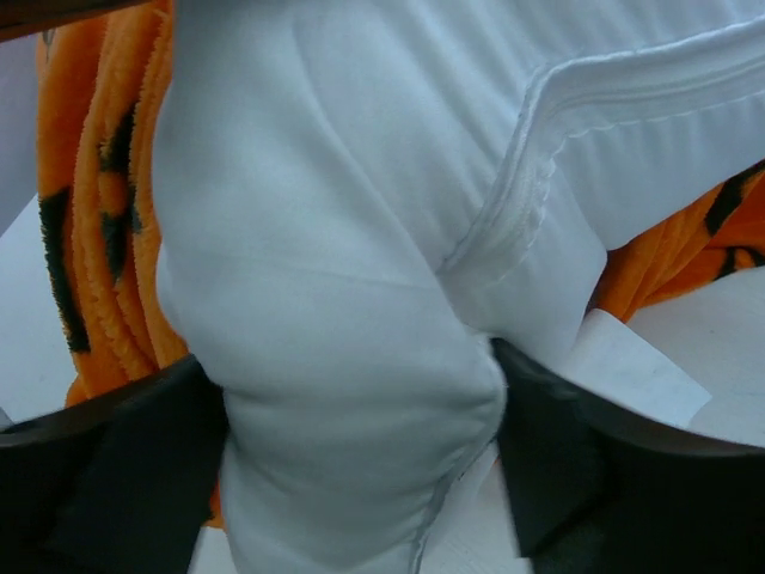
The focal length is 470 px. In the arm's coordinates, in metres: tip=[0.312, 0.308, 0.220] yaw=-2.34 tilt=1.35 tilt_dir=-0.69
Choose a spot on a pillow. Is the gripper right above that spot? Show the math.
Pillow: at (359, 239)
Where the gripper would land: (362, 343)
Offset right in the picture ≈ 0.021 m
Offset up in the picture ≈ 0.002 m
Picture right, in the arm's axes = (cos(yaw), sin(yaw)) = (cos(-2.34), sin(-2.34)) = (-0.696, -0.718)
Picture up, in the arm's axes = (-sin(yaw), cos(yaw)) = (0.718, -0.696)
Move = offset right * picture right + offset up * picture up = 0.021 * (-0.696, -0.718) + 0.002 * (0.718, -0.696) = (-0.013, -0.016) m
New position = tip + move = (0.312, 0.308) + (-0.013, -0.016) = (0.299, 0.292) m
Distance to move = sqrt((-0.013)^2 + (-0.016)^2) = 0.021 m
Lined up (within 0.02 m)? 0.021 >= 0.02, so no
